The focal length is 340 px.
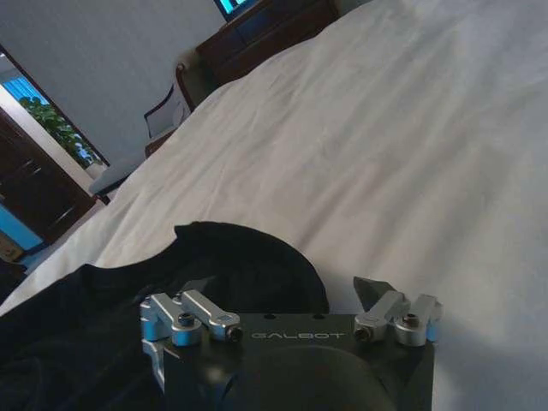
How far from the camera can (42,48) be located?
3.426 metres

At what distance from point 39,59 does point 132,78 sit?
101.6cm

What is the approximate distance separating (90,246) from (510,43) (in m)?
0.718

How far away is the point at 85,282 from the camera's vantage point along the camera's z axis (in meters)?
0.384

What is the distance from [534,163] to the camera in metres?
0.229

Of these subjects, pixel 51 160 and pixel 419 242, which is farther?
pixel 51 160

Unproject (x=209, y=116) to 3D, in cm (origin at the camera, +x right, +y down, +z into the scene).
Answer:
(-21.5, -32.5, 118.9)

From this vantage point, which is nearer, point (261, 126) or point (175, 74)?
point (261, 126)

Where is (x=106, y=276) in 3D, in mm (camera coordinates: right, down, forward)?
(-187, 78, 381)

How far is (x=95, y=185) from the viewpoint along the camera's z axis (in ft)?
11.490

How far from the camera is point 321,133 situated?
0.453m

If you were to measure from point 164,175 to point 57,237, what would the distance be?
169.94 inches

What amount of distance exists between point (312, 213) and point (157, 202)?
1.327 ft

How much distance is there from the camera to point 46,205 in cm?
417.5

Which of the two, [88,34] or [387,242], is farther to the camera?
[88,34]

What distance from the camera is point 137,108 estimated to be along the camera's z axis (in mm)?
3655

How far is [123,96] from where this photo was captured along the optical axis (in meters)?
3.599
